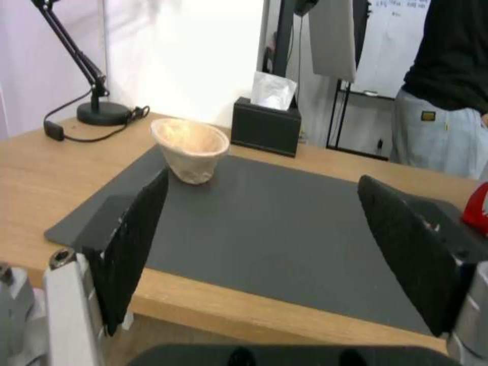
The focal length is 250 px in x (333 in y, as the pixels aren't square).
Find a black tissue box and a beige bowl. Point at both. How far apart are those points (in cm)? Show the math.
Black tissue box: pixel (265, 128), depth ≈ 72.7 cm
Beige bowl: pixel (195, 156), depth ≈ 43.2 cm
Offset across the image ≈ 17.0 cm
Depth offset = 72.7 - 43.2 = 29.5 cm
Distance = √(offset across the image² + depth offset²) = √(17.0² + 29.5²) = 34.0 cm
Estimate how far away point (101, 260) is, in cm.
7.7
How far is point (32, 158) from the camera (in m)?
0.498
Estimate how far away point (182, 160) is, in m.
0.452
